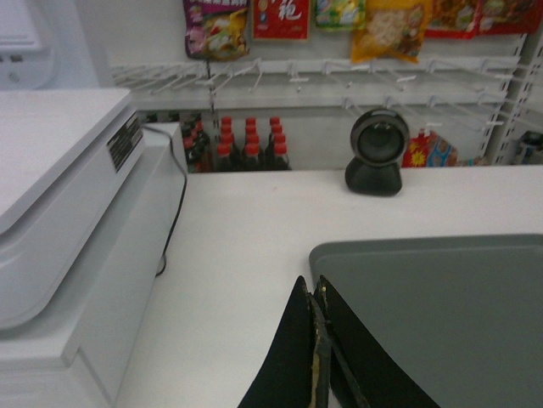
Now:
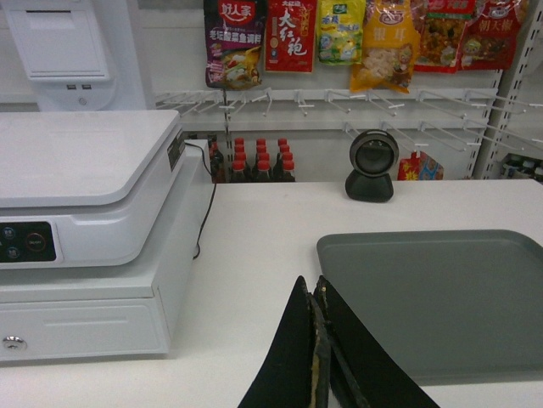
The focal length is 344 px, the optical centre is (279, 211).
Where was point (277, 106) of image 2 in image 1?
[268, 80]
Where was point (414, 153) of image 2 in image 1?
[422, 132]
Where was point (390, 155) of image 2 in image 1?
[399, 140]
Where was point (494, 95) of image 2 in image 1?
[515, 64]
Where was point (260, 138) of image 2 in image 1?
[250, 117]
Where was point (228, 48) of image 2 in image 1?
[210, 11]
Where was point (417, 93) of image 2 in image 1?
[428, 63]
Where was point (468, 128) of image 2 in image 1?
[483, 103]
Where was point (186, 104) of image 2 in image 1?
[165, 79]
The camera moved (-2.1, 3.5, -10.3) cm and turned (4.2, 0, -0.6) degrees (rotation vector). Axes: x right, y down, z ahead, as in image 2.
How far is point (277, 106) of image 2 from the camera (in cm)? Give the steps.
Match in image 1: (268, 80)
Lens distortion: small
With the camera's turn undone = (268, 80) rotated by (-4.2, 0, 0.6) degrees = (269, 108)
Disparity in x = 269 − 277 = -8 px, too small to triangulate
Depth ≈ 109.0 cm
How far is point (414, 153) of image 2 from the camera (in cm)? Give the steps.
Match in image 1: (422, 132)
Lens distortion: small
With the camera's turn undone = (422, 132) rotated by (-4.2, 0, 0.6) degrees = (421, 160)
Disparity in x = 421 − 414 = 7 px, too small to triangulate
Depth ≈ 115.3 cm
